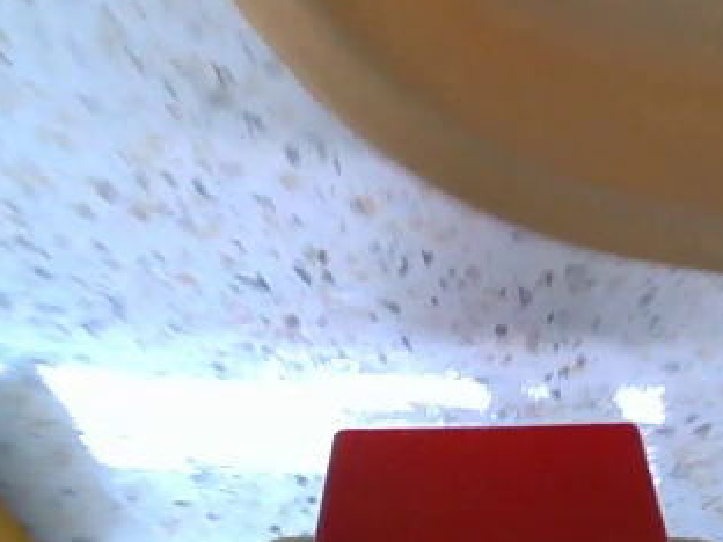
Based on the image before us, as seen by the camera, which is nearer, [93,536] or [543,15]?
[543,15]

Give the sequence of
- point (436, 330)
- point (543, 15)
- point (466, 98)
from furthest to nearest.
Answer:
point (436, 330)
point (543, 15)
point (466, 98)

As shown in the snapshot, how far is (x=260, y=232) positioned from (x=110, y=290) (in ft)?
0.089

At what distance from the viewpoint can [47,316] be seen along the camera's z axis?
15.8cm

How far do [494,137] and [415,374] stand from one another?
0.084 m

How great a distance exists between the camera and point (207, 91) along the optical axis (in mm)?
143

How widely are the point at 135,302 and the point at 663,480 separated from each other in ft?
0.319

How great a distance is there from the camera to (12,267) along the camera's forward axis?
0.511 ft

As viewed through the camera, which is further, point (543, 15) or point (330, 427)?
point (330, 427)

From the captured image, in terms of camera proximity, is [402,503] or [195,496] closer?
[402,503]

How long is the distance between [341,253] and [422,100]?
74 mm

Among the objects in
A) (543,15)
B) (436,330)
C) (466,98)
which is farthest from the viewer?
(436,330)

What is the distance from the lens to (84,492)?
170 millimetres

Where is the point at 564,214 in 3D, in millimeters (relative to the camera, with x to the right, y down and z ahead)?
(18, -5, 78)

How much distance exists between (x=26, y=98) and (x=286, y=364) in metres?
0.058

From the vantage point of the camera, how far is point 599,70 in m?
0.125

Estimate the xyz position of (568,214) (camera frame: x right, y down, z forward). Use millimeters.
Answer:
(18, -5, 77)

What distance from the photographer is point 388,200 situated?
14.6 centimetres

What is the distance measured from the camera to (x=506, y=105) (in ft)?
0.290

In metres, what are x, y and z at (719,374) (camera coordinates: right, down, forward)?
(0.062, 0.018, 0.151)

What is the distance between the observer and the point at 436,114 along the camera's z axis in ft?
0.249

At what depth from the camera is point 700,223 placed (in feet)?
0.249

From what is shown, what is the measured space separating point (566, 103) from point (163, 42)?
0.225 ft
